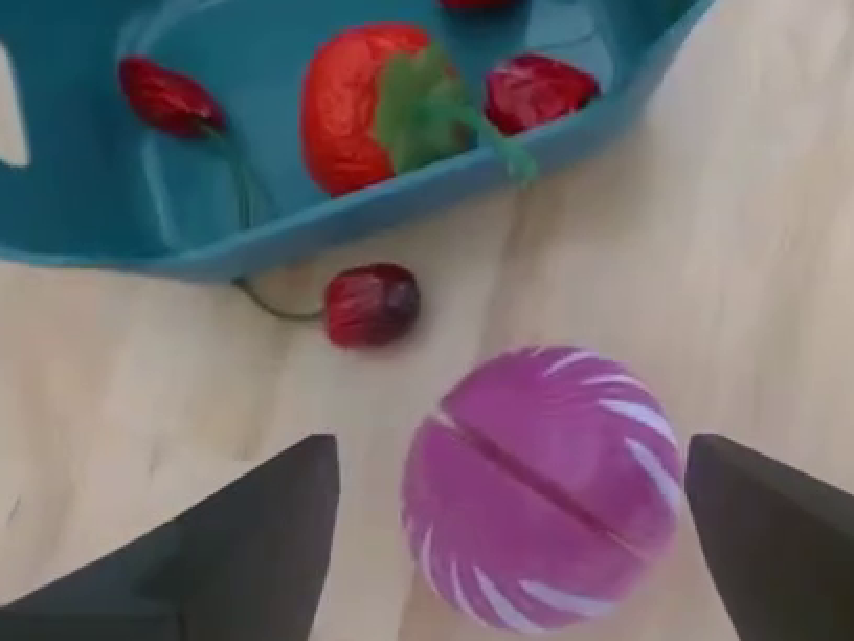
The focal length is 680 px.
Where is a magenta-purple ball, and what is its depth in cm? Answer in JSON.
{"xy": [547, 489], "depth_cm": 11.3}
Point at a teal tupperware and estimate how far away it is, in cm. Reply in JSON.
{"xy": [260, 80], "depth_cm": 18.2}
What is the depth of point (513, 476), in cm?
11.5
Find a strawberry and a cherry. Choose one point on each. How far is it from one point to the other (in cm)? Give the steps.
Strawberry: at (371, 114), depth ≈ 14.6 cm
Cherry: at (371, 304), depth ≈ 15.3 cm
Gap in the image plane ≈ 4.1 cm
Depth gap = 15.3 - 14.6 = 0.7 cm
Distance = √(gap in the image plane² + depth gap²) = √(4.1² + 0.7²) = 4.2 cm
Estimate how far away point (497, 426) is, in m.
0.120
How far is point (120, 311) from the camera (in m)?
0.182
